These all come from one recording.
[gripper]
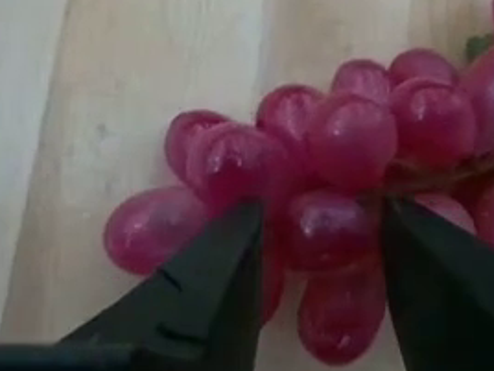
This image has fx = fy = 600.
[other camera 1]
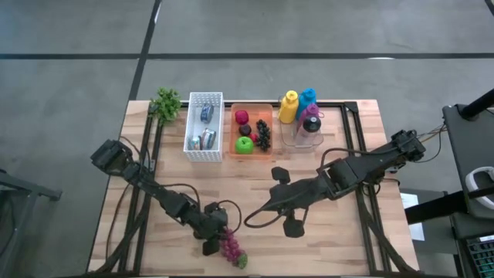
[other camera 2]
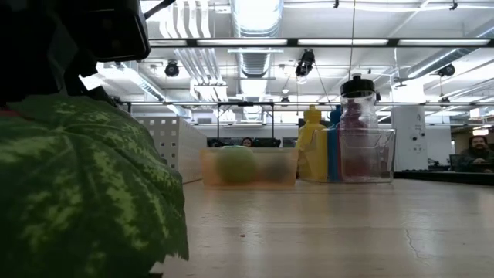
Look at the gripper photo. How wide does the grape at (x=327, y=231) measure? I'd put it at 0.6 inches.
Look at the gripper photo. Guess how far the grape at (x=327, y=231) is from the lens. The depth is 4.1 inches.
